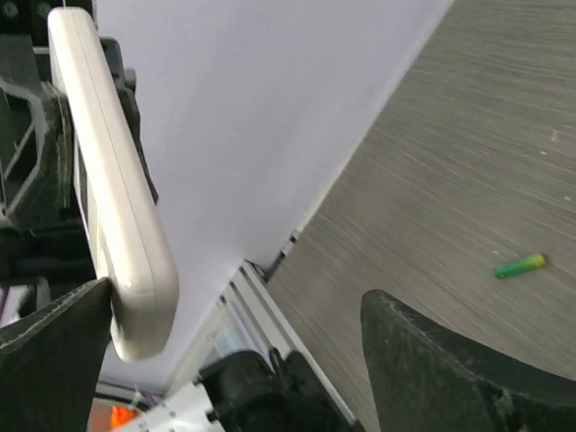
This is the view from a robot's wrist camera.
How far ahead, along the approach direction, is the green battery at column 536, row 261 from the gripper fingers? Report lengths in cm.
16.5

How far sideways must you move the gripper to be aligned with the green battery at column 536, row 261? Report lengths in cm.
25.0 to the right

